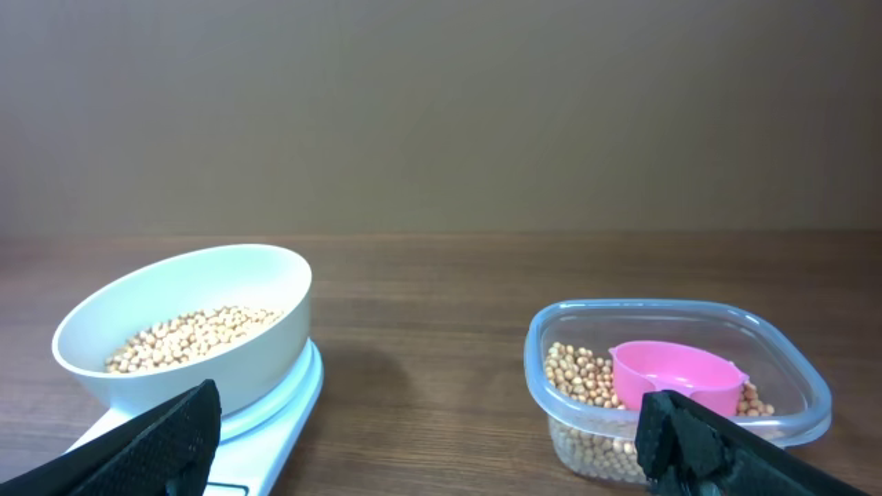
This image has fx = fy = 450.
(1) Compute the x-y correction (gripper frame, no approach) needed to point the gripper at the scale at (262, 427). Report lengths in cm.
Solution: Aligning the claw with the scale at (262, 427) in the tool frame takes 12.0cm to the left and 16.8cm down.
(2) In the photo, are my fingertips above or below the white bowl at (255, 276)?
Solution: The fingertips appear below the white bowl at (255, 276) in the photo.
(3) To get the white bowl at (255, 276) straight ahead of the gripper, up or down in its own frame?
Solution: In gripper coordinates, pointing straight at the white bowl at (255, 276) requires the gripper to move down.
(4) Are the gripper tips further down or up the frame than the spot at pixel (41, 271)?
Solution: In the frame, the gripper tips appear further down.
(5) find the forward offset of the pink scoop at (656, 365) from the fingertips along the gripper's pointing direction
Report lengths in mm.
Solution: Along the tool axis, the pink scoop at (656, 365) sits beyond the tool tip by 175mm.
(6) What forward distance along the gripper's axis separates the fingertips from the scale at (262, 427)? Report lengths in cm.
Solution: The fingertips would come level with the scale at (262, 427) after a forward move of 15.3cm.
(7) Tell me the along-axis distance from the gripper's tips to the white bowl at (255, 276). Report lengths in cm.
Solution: To be level with the white bowl at (255, 276), the gripper must still advance 27.6cm.
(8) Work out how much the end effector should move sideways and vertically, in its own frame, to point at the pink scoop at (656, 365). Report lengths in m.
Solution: To line the gripper up with the pink scoop at (656, 365) in its own frame, it should move 0.151m to the right and 0.131m down.
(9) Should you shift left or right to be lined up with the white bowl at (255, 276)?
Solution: From the hand's current position, the white bowl at (255, 276) is to the left.
